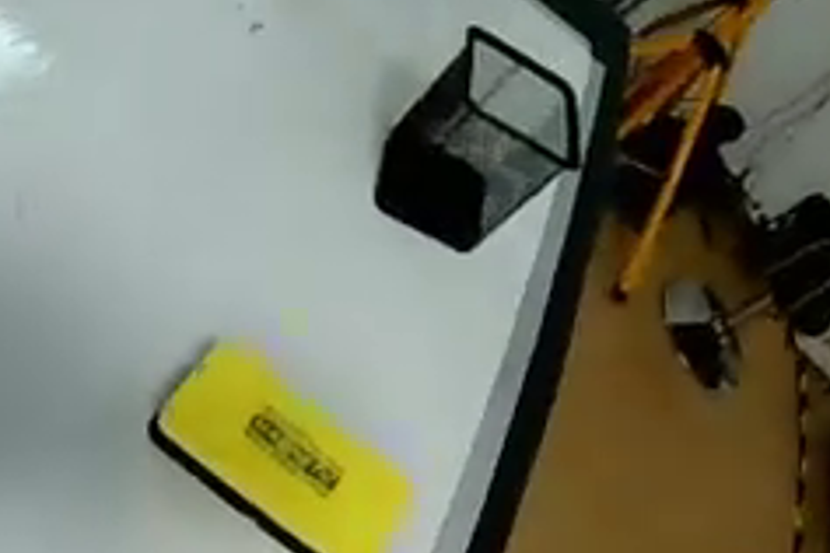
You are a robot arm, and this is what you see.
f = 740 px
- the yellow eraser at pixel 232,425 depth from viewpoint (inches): 11.9
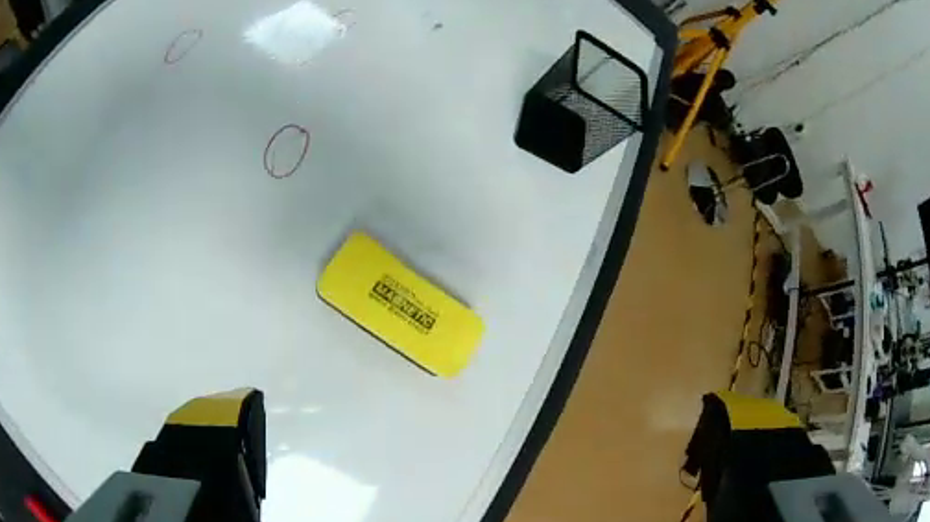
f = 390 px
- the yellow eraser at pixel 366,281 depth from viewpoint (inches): 9.3
